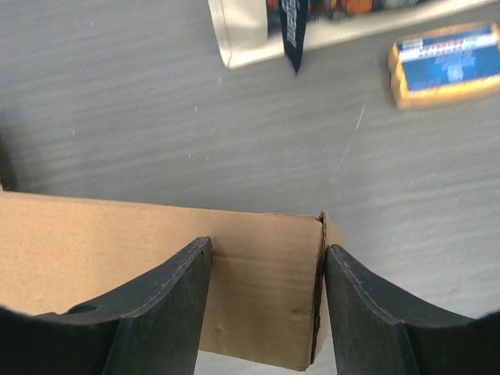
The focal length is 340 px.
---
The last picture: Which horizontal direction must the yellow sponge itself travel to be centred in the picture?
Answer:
left
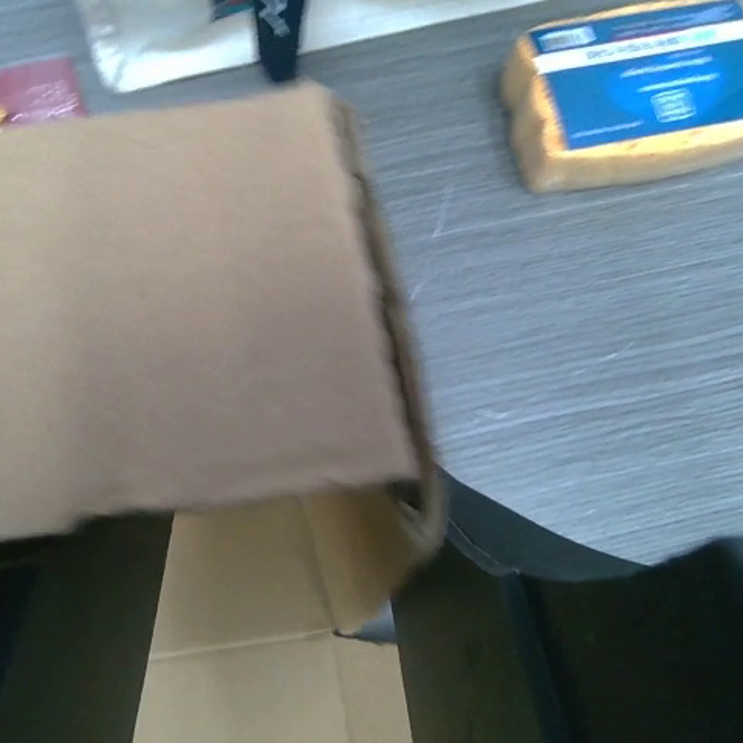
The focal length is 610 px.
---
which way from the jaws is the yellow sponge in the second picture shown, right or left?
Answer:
right
